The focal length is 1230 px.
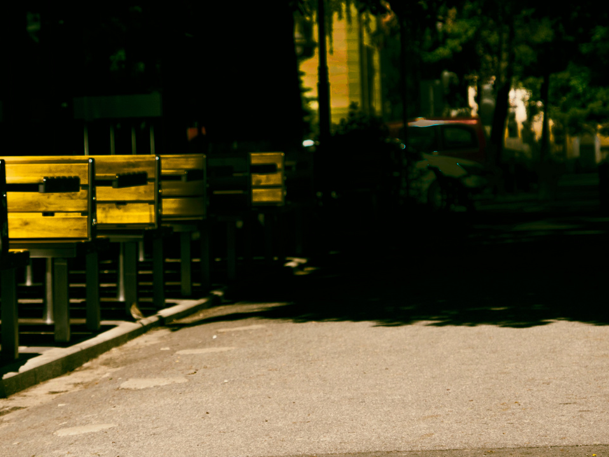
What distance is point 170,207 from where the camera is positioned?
9.84 meters

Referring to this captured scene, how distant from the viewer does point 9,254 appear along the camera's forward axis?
6.55m

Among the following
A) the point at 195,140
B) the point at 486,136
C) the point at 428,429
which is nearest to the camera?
the point at 428,429

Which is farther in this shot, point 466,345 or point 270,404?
point 466,345

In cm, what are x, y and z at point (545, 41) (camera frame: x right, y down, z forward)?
(851, -662, 4376)

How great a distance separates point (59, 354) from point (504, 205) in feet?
72.1

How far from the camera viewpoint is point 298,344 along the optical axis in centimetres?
795

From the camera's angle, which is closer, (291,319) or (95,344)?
(95,344)

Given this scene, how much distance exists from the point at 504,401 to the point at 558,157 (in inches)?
2405

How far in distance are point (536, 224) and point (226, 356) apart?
43.9 ft

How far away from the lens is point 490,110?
7120 centimetres

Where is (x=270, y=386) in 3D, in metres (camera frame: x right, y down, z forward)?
(-0.18, 0.84, 6.55)

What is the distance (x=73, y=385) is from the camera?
681cm

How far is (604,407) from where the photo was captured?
19.2 feet

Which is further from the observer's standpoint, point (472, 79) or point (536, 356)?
point (472, 79)

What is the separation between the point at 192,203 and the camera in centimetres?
1004

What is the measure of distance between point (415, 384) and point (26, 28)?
920cm

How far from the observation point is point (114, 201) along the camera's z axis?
9.20 meters

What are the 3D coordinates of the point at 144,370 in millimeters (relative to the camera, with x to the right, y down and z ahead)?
(-938, 832, 7175)

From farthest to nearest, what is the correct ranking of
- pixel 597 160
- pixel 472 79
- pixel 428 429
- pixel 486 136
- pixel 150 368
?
pixel 597 160 → pixel 472 79 → pixel 486 136 → pixel 150 368 → pixel 428 429

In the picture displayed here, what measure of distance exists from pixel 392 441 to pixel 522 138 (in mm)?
69296

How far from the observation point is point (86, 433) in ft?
18.1

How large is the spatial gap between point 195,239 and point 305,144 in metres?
8.29
